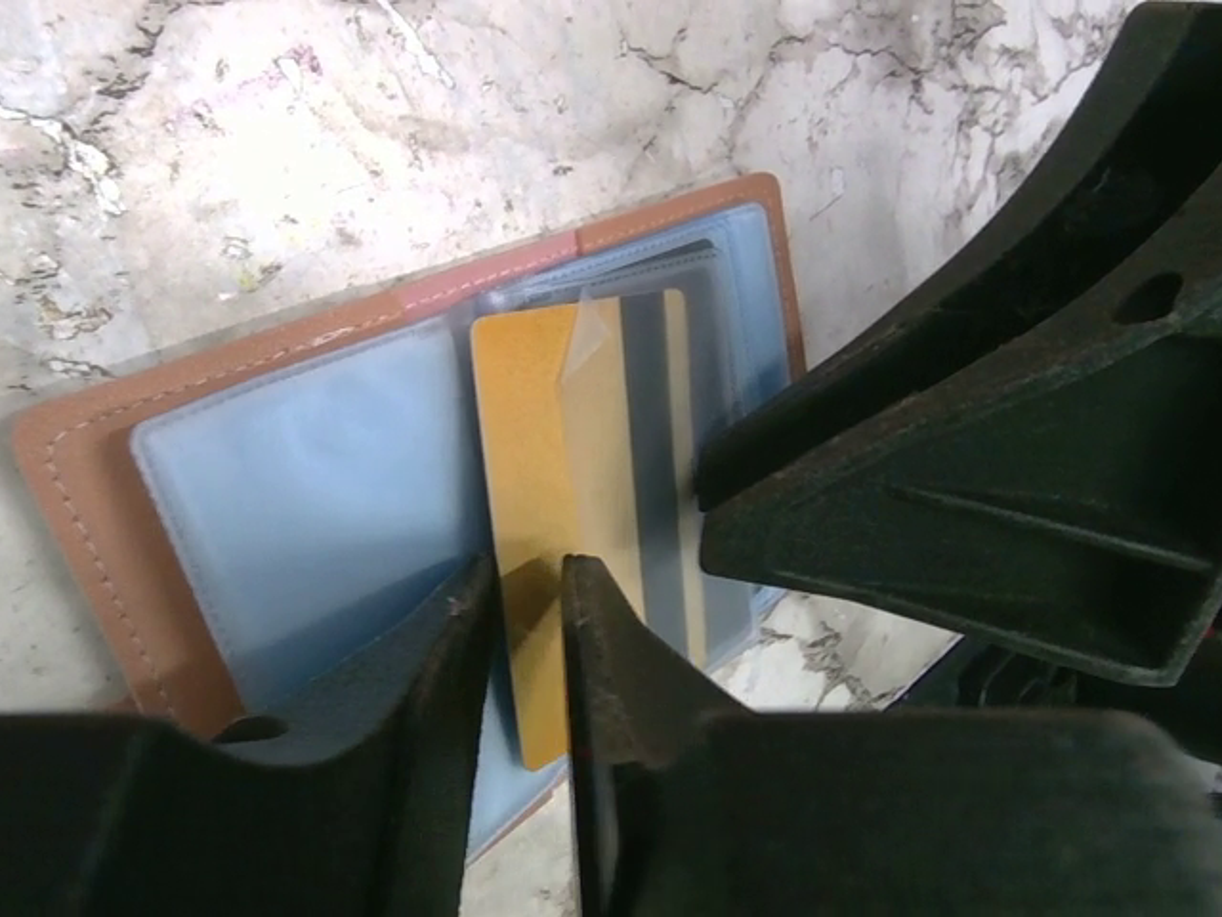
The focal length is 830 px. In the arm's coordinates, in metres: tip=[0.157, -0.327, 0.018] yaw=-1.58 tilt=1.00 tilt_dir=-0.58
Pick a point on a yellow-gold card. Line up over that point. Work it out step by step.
Yellow-gold card: pixel (550, 440)
Where the gripper would land: (523, 571)
Error right in the image ≈ 0.005 m
Error up in the image ≈ 0.023 m
Image right, in the arm's axes = (cos(yaw), sin(yaw)) = (cos(-1.58), sin(-1.58)) = (-0.009, -1.000)
Image up, in the arm's axes = (-sin(yaw), cos(yaw)) = (1.000, -0.009)
Move = error right · image right + error up · image up = 0.005 · (-0.009, -1.000) + 0.023 · (1.000, -0.009) = (0.023, -0.005) m
New position = tip + move = (0.157, -0.327) + (0.023, -0.005) = (0.180, -0.332) m
Length of the move = √(0.023² + (-0.005)²) = 0.024 m
Lined up before the move (within 0.02 m)? 0.024 ≥ 0.02, so no
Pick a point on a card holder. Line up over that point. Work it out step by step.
Card holder: pixel (94, 480)
Where the gripper would land: (523, 571)
Error right in the image ≈ -0.066 m
Error up in the image ≈ 0.020 m
Image right, in the arm's axes = (cos(yaw), sin(yaw)) = (cos(-1.58), sin(-1.58)) = (-0.009, -1.000)
Image up, in the arm's axes = (-sin(yaw), cos(yaw)) = (1.000, -0.009)
Move = error right · image right + error up · image up = -0.066 · (-0.009, -1.000) + 0.020 · (1.000, -0.009) = (0.021, 0.066) m
New position = tip + move = (0.157, -0.327) + (0.021, 0.066) = (0.178, -0.261) m
Length of the move = √(0.021² + 0.066²) = 0.069 m
Lined up before the move (within 0.02 m)? 0.069 ≥ 0.02, so no
